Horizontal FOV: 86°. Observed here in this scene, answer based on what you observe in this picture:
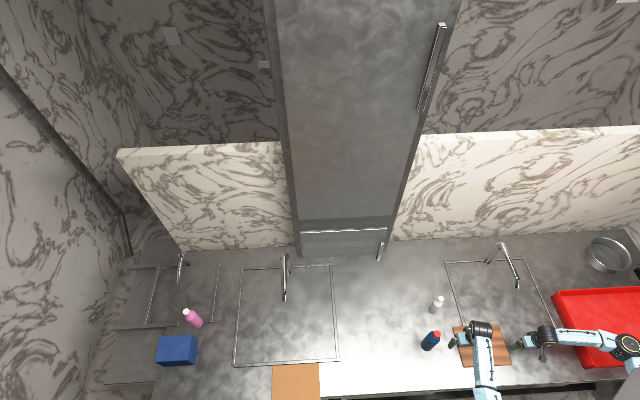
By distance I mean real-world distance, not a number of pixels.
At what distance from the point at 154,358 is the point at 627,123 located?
15.355ft

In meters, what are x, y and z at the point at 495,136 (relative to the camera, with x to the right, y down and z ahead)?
(0.771, -0.279, 1.500)

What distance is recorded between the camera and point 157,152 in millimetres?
1464

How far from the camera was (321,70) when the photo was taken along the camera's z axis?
1.064m

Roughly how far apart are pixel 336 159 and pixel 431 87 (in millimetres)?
446

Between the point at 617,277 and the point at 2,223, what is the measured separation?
3.507 meters

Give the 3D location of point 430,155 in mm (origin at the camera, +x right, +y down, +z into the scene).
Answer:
(501, -202, 1548)

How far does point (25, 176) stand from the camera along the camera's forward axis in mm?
2054

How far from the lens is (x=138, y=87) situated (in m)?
3.270

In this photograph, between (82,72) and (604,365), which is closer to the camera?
(604,365)

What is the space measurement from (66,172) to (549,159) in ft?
9.757

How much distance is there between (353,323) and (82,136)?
2.409 metres

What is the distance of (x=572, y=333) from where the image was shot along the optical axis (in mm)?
1488

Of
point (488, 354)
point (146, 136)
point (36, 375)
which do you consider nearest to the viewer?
point (488, 354)

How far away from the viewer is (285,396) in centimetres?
152.7

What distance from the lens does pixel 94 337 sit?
2.613m

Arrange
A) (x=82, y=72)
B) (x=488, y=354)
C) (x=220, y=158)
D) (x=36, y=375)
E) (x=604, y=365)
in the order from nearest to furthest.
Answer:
(x=488, y=354), (x=220, y=158), (x=604, y=365), (x=36, y=375), (x=82, y=72)

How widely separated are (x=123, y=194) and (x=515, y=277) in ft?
10.306

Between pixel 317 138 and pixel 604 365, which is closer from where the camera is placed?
pixel 317 138

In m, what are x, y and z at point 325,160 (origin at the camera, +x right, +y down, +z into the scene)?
(0.022, -0.161, 1.394)

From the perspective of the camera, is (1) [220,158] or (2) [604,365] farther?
(2) [604,365]

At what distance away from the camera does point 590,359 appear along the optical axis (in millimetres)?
1654

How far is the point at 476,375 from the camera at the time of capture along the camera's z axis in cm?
122.1
